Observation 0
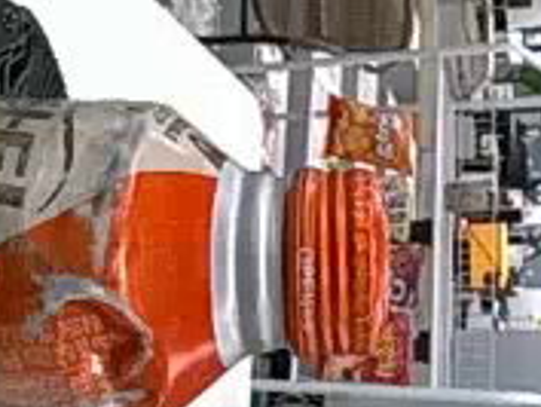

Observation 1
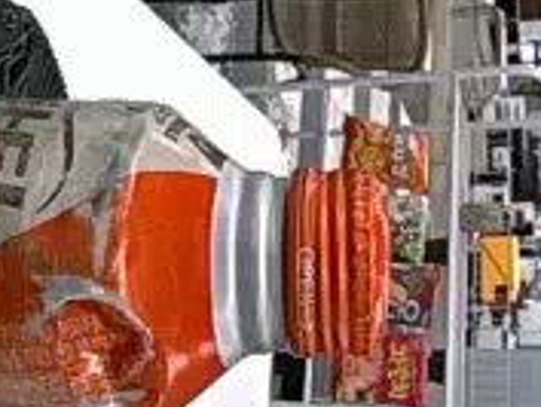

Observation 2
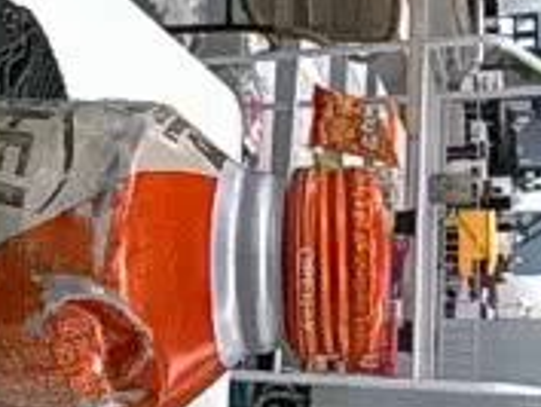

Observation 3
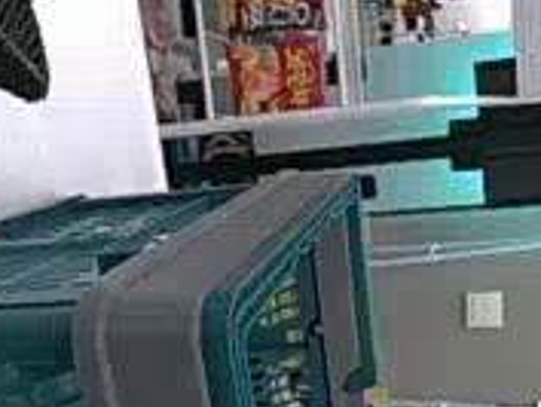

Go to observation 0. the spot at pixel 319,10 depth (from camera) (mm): 2148
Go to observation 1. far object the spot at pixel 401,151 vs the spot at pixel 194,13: spot at pixel 194,13
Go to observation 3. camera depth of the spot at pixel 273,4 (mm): 1500
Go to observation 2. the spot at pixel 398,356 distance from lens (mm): 1506
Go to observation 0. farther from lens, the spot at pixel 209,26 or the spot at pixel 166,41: spot at pixel 209,26
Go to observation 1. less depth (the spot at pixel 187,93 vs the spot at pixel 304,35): spot at pixel 187,93
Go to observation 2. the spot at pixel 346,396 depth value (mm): 2188
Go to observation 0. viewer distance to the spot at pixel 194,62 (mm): 616
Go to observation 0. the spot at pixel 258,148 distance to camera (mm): 731
